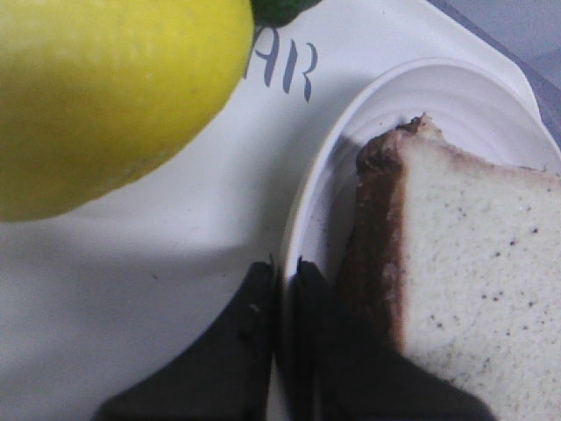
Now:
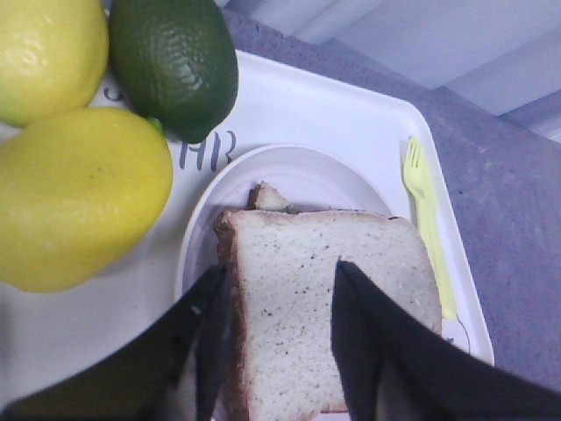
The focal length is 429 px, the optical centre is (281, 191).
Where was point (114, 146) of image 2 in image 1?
out of view
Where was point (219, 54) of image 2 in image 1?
out of view
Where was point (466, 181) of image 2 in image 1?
out of view
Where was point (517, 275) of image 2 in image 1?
out of view
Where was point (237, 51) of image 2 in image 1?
out of view
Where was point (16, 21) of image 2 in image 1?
out of view
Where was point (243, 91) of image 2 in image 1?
out of view
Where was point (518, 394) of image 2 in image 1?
on the gripper
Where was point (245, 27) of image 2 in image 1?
out of view
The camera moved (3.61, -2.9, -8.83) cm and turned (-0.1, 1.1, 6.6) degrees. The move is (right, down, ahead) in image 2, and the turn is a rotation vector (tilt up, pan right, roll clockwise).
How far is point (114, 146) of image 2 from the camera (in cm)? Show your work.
Match in image 1: out of view, so can't triangulate
Depth by eye ~ 17.1 cm
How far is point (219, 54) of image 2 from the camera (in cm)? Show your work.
Match in image 1: out of view, so can't triangulate
Depth by eye ~ 21.8 cm
